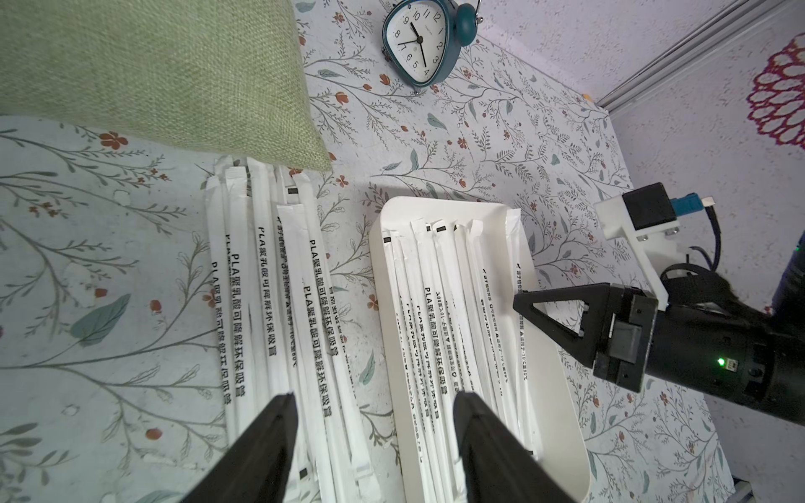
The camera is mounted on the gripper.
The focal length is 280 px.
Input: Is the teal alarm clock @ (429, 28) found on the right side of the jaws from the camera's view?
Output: yes
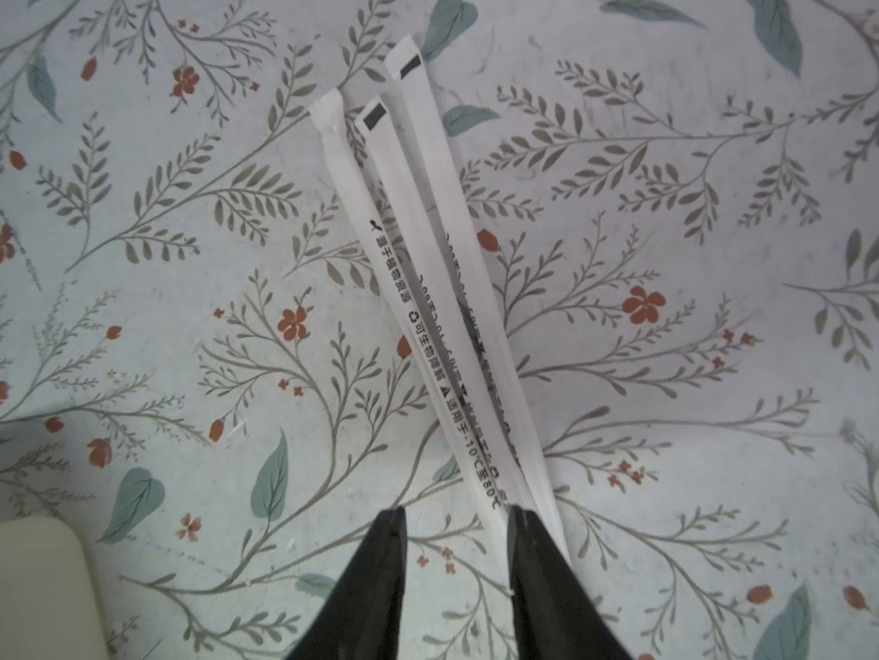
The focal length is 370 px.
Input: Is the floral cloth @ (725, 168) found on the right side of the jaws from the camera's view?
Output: yes
